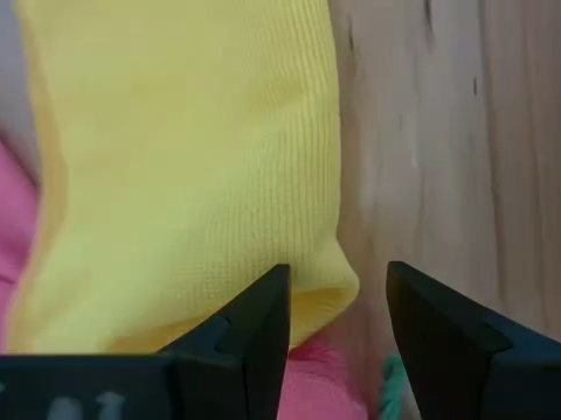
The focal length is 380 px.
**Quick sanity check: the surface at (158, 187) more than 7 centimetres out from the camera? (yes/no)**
yes

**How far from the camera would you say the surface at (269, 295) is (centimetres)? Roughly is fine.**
8 centimetres

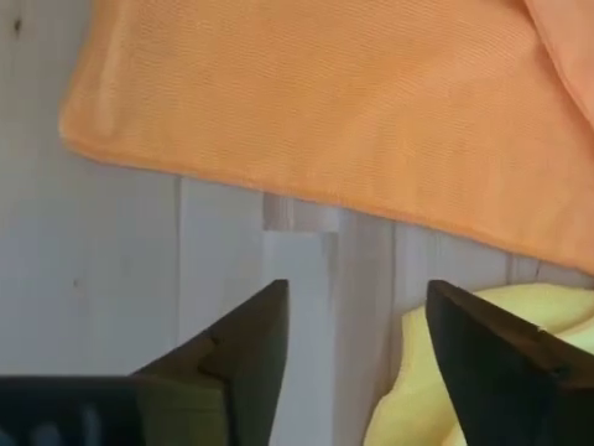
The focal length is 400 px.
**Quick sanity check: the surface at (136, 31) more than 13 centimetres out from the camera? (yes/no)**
yes

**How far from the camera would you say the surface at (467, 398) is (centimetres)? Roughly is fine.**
8 centimetres

